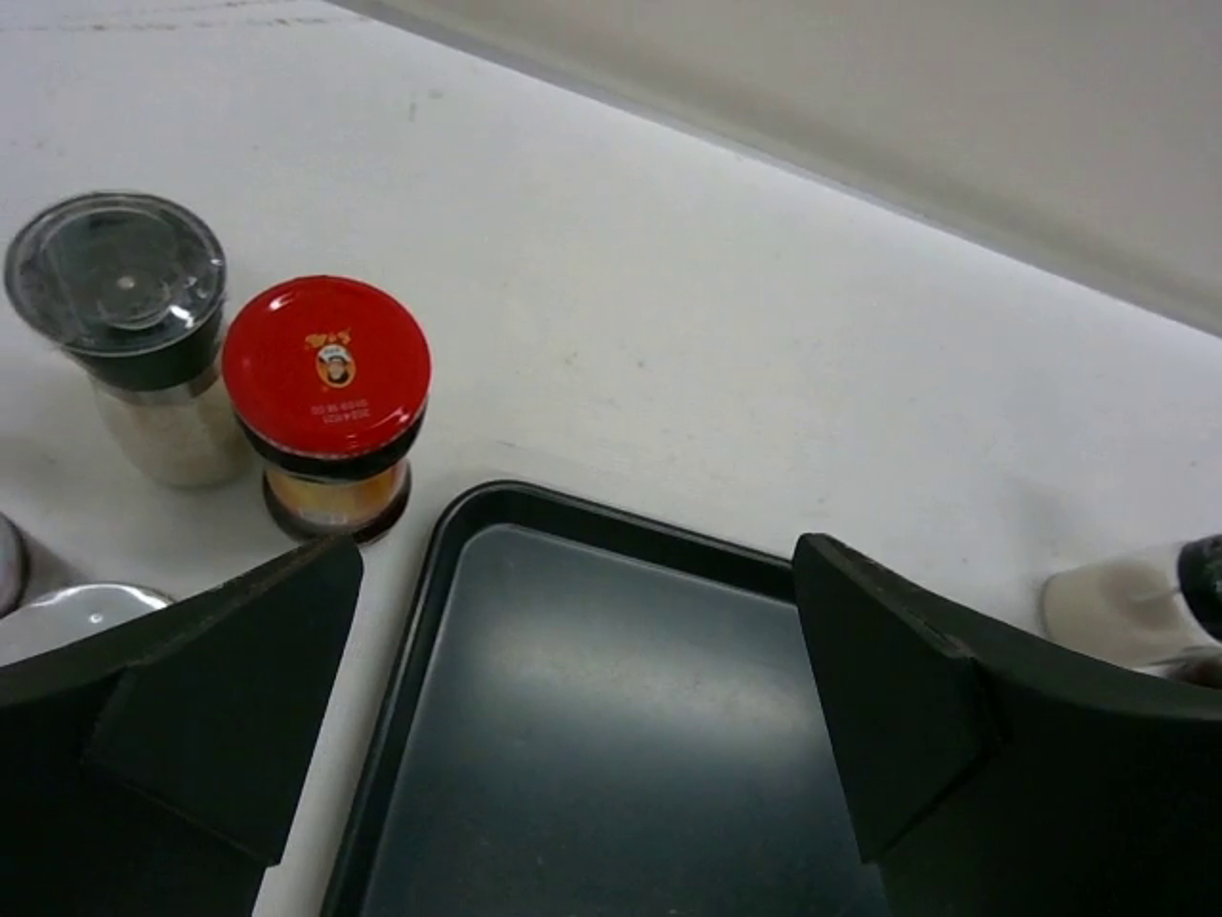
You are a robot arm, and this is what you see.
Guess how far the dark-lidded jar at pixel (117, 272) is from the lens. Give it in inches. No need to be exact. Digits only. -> 9
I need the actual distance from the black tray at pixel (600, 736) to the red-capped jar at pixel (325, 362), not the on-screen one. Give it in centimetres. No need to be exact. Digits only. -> 22
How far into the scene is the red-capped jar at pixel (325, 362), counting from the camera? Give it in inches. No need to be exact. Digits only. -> 10
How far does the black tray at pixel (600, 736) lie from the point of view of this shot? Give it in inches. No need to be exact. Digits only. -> 14
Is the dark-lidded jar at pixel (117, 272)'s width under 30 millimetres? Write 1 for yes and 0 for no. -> 0
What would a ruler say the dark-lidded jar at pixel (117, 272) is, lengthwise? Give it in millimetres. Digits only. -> 125
